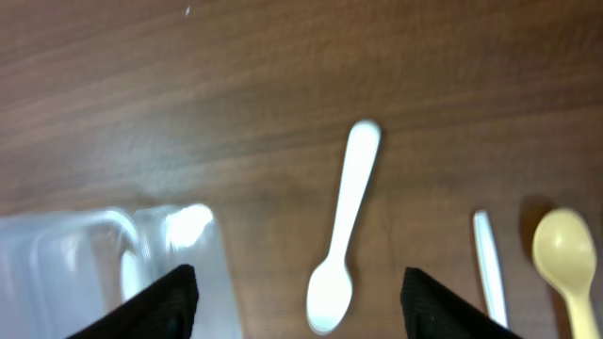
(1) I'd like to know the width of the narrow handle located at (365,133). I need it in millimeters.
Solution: 18 mm
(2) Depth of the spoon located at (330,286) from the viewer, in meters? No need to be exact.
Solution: 0.24 m
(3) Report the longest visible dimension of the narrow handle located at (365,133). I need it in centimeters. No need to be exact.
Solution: 11 cm
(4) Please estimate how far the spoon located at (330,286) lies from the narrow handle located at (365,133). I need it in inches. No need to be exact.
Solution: 5 in
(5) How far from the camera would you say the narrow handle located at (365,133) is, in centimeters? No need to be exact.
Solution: 23 cm
